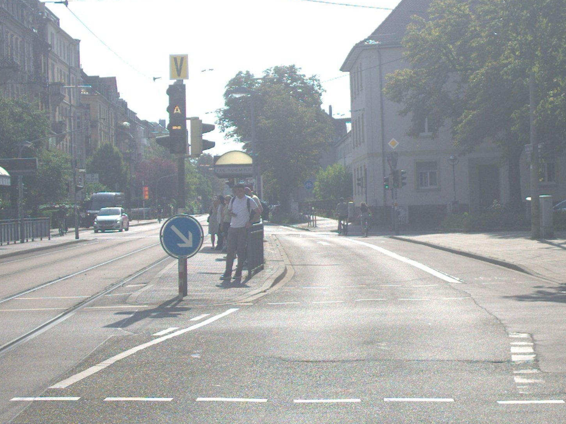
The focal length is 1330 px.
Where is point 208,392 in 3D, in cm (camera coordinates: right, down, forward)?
(-59, 142, 1055)

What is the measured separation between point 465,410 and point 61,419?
111 inches

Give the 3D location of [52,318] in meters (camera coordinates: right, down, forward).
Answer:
(-3.03, 1.39, 17.57)

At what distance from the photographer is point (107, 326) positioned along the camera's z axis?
1613cm

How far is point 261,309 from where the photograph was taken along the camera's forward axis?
61.8 ft

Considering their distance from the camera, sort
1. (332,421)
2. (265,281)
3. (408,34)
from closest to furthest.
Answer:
1. (332,421)
2. (265,281)
3. (408,34)

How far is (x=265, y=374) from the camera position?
38.3ft

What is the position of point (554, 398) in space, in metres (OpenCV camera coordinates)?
(2.08, 1.42, 10.16)

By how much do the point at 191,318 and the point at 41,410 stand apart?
774cm

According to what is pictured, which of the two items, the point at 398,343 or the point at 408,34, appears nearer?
the point at 398,343

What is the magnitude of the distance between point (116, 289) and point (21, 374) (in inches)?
467

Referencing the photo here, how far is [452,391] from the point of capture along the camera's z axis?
10.5 metres

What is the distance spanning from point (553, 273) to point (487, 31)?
1612 inches

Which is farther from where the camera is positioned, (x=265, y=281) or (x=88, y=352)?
(x=265, y=281)

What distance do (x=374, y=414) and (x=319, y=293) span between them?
41.2 ft

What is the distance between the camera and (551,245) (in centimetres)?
3686

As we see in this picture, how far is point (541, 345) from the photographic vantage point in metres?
13.8

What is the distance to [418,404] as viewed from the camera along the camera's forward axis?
9.83m

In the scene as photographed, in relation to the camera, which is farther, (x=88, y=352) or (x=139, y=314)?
(x=139, y=314)

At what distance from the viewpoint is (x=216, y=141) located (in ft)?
68.3

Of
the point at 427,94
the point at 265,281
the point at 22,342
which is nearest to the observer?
the point at 22,342

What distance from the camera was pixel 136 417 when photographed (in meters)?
9.34

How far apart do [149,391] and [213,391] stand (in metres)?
0.50
